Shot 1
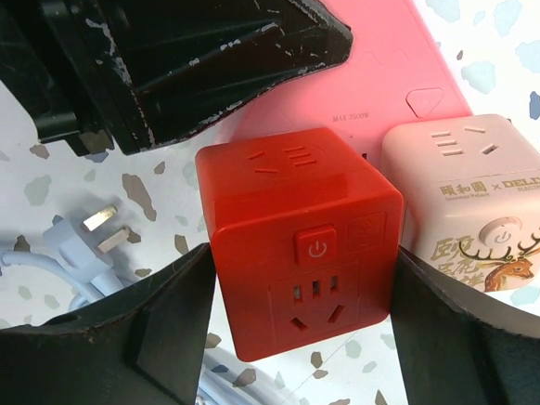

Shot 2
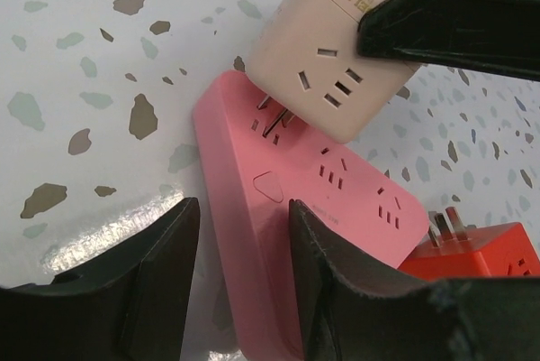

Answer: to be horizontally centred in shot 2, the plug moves left.
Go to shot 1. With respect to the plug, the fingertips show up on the left side of the frame.
